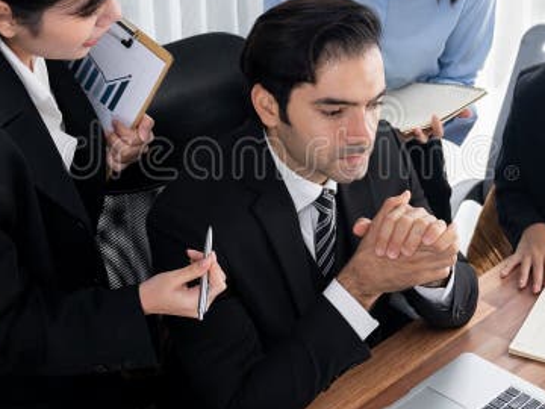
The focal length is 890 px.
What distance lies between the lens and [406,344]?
1658 mm

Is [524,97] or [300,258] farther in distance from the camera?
[524,97]

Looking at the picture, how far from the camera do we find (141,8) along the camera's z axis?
119 inches

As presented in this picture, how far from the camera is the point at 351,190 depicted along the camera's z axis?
1.71 m

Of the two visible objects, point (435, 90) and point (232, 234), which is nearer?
point (232, 234)

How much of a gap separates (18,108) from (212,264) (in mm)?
425

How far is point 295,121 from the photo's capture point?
5.16ft

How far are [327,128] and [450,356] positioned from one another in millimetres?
468

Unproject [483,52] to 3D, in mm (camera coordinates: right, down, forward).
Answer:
(604, -435, 2519)

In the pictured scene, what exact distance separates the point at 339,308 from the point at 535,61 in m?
1.30

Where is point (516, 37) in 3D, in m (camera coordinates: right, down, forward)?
(0.94, -0.64, 3.39)

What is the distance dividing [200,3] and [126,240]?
1.75m

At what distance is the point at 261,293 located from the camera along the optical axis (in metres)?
1.58

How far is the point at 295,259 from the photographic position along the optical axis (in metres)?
1.61

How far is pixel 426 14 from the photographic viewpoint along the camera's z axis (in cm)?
239

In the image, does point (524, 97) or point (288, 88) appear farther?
point (524, 97)

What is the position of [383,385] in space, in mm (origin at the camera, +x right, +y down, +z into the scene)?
(192, 310, 1562)

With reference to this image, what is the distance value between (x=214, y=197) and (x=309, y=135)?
20 cm

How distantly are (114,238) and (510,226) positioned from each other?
3.05 feet

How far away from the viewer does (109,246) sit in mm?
1660

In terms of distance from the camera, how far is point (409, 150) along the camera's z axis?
2035 mm
